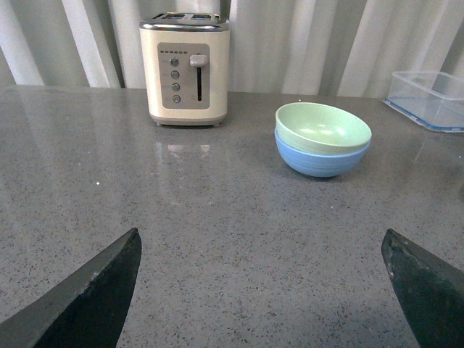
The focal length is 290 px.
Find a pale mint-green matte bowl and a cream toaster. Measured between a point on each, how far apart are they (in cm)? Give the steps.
Pale mint-green matte bowl: pixel (324, 127), depth ≈ 48.7 cm
Cream toaster: pixel (186, 69), depth ≈ 48.8 cm
Difference in the image plane ≈ 25.2 cm
Depth difference = 48.8 - 48.7 = 0.1 cm
Total distance = √(difference in the image plane² + depth difference²) = √(25.2² + 0.1²) = 25.2 cm
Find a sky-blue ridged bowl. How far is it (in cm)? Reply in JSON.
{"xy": [319, 163], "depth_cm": 38.8}
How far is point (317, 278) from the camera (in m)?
0.279
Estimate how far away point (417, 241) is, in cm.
32.9
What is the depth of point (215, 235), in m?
0.322
